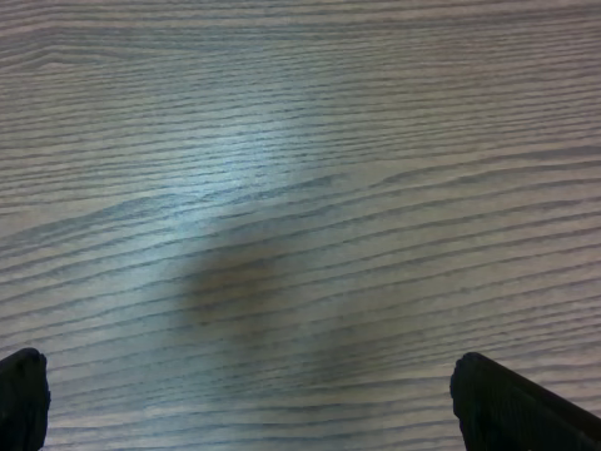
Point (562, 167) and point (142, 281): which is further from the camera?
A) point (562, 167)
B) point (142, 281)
A) point (562, 167)

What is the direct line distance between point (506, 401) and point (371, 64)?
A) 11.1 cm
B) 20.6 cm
B) 20.6 cm

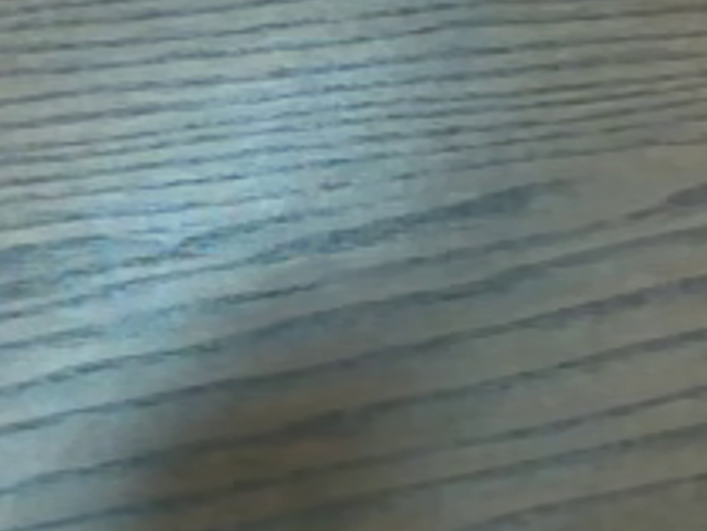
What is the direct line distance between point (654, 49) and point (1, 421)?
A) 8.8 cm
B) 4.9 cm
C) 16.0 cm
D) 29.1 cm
C) 16.0 cm

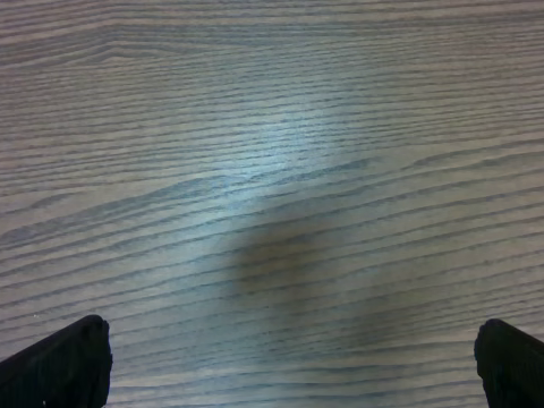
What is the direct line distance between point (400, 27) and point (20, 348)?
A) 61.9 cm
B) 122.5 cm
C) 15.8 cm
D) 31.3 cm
D) 31.3 cm

